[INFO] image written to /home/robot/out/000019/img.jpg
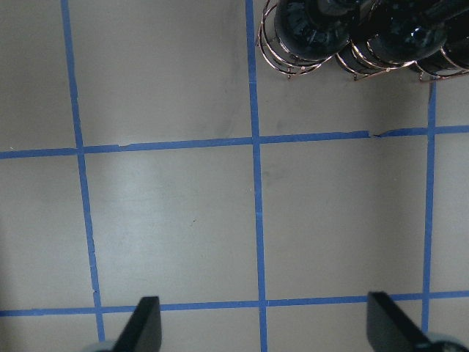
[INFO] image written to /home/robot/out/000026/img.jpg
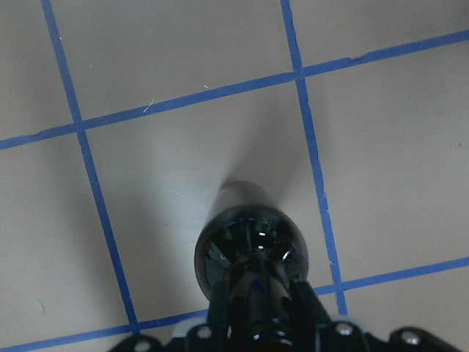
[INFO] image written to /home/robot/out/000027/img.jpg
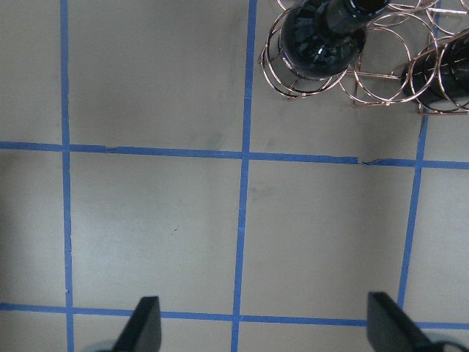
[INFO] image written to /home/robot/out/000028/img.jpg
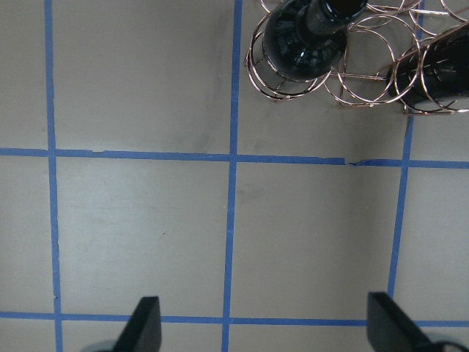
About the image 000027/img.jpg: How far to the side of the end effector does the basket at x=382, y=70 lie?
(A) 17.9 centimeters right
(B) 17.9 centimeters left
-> A
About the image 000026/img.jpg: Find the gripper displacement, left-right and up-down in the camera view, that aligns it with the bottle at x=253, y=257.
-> 0.2 centimeters left and 0.8 centimeters up
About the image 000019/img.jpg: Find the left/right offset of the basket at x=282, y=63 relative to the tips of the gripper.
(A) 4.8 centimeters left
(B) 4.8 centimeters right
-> B
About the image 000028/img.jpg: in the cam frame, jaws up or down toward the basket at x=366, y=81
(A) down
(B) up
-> B
